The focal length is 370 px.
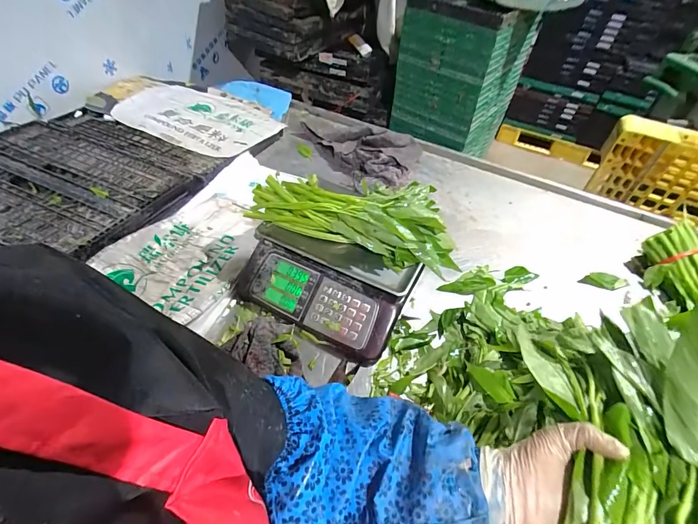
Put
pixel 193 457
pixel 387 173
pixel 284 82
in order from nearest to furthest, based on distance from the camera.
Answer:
1. pixel 193 457
2. pixel 387 173
3. pixel 284 82

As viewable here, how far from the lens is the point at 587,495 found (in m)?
0.286

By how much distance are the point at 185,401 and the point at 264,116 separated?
1327 millimetres

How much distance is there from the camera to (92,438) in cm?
15.6

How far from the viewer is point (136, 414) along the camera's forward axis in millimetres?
167

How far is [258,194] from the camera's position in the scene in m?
0.807

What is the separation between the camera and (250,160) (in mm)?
1142

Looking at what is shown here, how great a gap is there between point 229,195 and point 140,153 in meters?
0.298

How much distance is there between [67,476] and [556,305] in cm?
96.6

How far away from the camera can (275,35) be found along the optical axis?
1.613m

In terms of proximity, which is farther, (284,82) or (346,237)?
(284,82)

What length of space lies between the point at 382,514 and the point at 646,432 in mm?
220

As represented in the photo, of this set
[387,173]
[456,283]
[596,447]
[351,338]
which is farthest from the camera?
[387,173]

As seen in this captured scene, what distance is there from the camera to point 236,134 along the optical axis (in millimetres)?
1186

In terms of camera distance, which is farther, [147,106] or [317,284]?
[147,106]

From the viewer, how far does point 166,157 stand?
1.064 m

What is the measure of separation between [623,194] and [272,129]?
49.85 inches

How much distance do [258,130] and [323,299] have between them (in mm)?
733

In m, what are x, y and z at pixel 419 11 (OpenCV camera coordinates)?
(0.292, -1.031, 1.521)

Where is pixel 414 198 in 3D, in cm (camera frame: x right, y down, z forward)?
(14.4, -13.9, 80.5)

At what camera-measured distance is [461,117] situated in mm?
1719

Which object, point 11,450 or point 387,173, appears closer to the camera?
point 11,450

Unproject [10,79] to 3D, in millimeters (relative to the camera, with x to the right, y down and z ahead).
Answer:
(-1065, -575, 1162)
